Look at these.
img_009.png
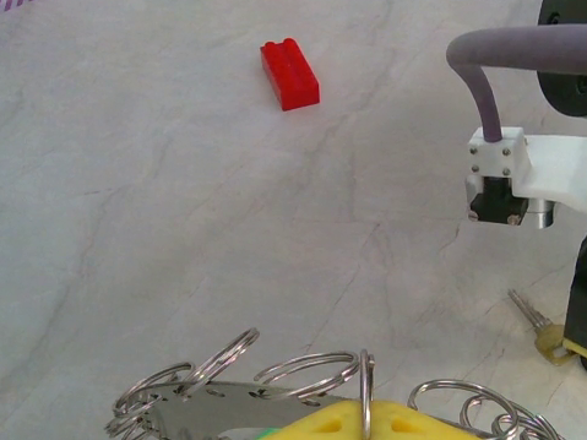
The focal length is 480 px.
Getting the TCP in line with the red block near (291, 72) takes 5.8 centimeters to the left and 3.0 centimeters up.
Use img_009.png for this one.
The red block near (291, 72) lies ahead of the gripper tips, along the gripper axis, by 34.0 centimeters.
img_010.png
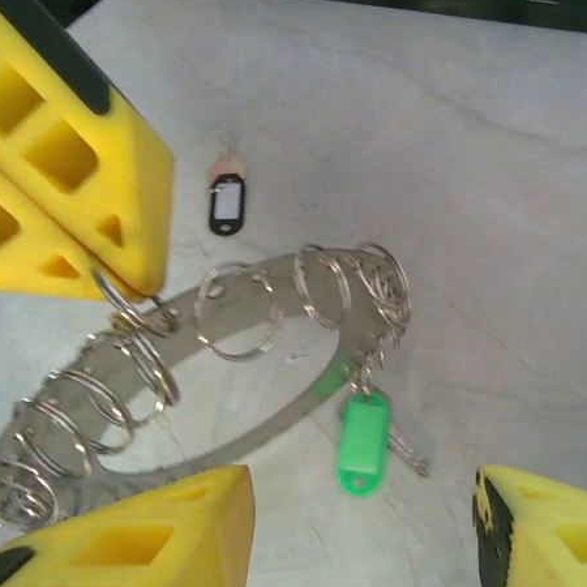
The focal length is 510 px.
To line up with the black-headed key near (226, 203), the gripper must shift left.
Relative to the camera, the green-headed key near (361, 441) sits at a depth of 22.2 centimeters.
